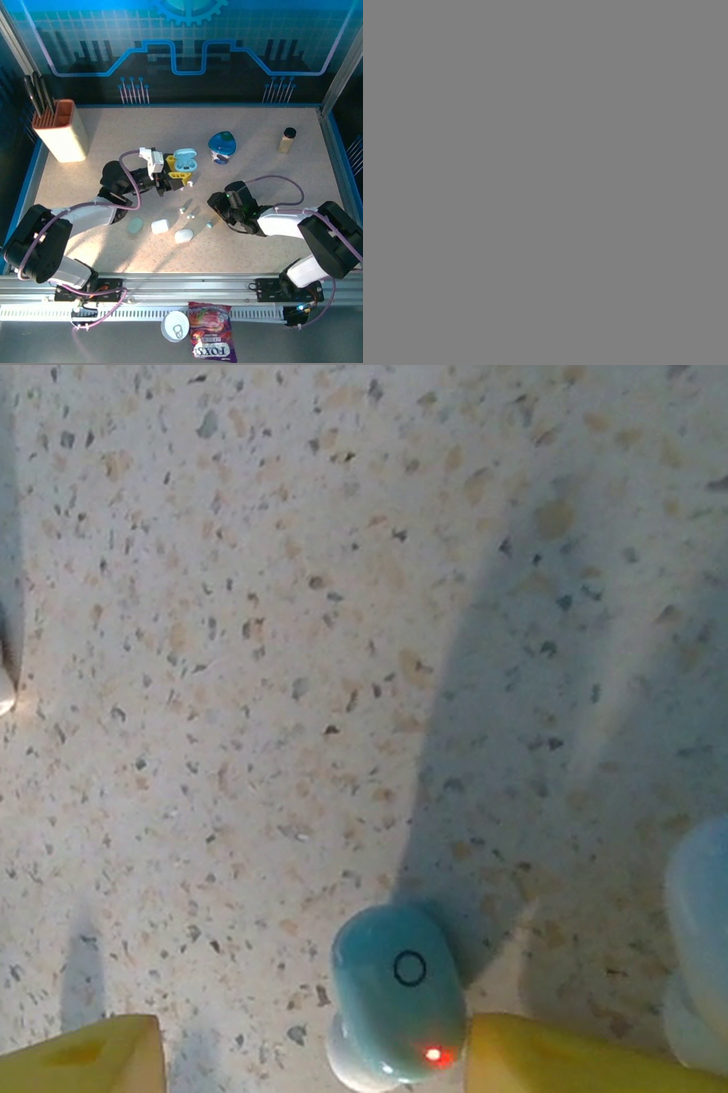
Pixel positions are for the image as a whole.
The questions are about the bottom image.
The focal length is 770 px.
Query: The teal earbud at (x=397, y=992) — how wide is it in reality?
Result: 0.016 m
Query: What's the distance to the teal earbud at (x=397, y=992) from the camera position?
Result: It's about 0.091 m away.
